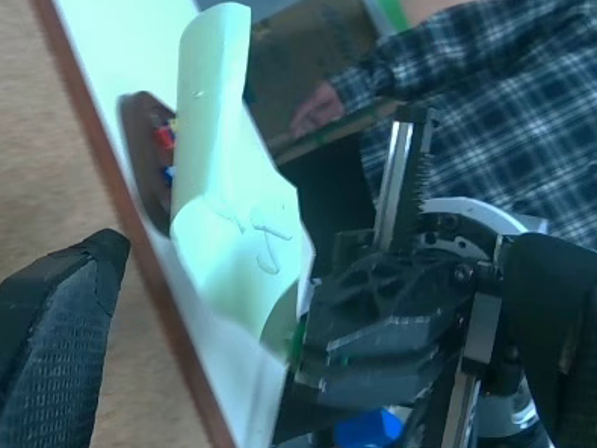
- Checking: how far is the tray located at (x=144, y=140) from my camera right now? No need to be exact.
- 13in
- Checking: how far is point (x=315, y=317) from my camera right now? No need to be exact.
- 4in
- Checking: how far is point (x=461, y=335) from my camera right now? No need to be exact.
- 6in
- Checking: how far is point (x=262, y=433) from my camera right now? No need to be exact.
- 13in
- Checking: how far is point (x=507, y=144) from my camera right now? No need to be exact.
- 31in
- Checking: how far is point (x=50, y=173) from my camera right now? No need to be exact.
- 9in
